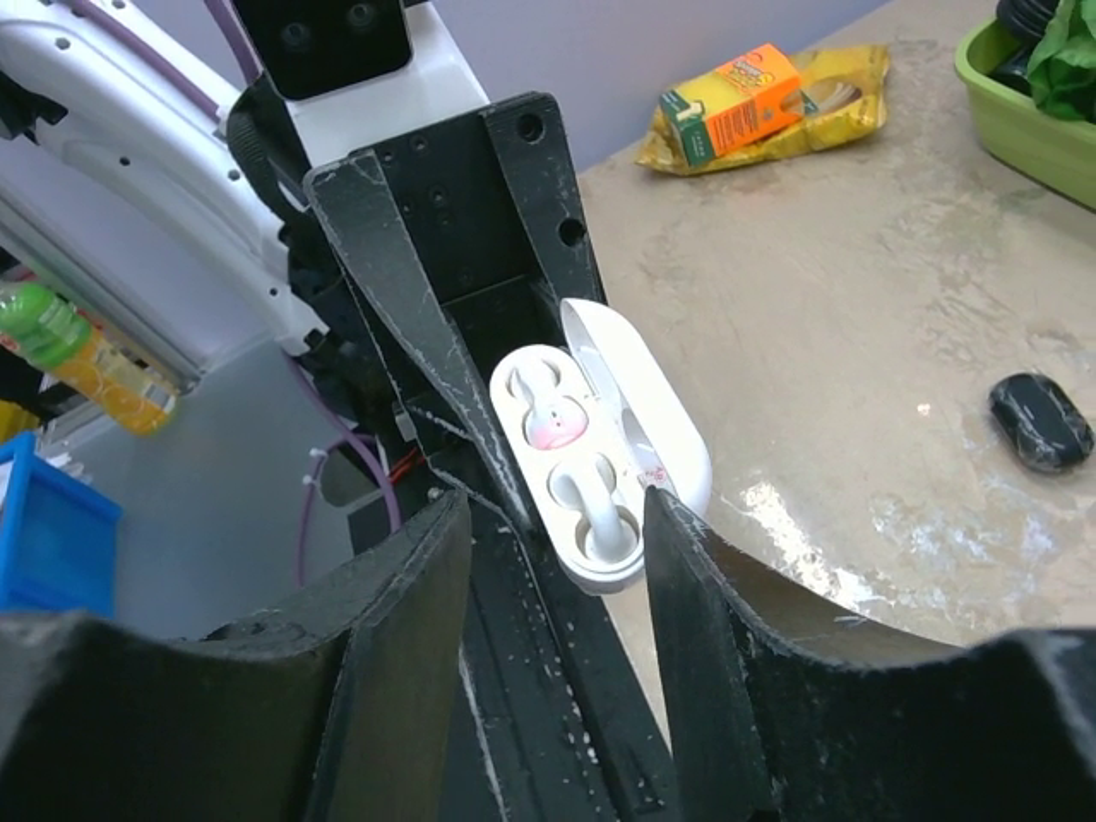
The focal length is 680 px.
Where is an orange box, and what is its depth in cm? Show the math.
Position in the image: (744, 101)
Edge pixels: (674, 133), (798, 74)
Apparent size = √((798 - 674)² + (133 - 74)²) = 137 px
Real size ≈ 12.0 cm
Depth = focal length × real size / apparent size = 680 × 12.0 / 137 = 59.6 cm
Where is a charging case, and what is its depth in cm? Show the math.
Position in the image: (641, 440)
Edge pixels: (527, 484), (676, 396)
Apparent size = √((676 - 527)² + (484 - 396)²) = 173 px
Real size ≈ 3.9 cm
Depth = focal length × real size / apparent size = 680 × 3.9 / 173 = 15.3 cm
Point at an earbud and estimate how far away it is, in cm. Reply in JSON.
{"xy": [557, 420], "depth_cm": 15.7}
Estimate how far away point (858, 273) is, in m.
0.531
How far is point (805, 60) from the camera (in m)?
0.679
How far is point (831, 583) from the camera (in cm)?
40.0
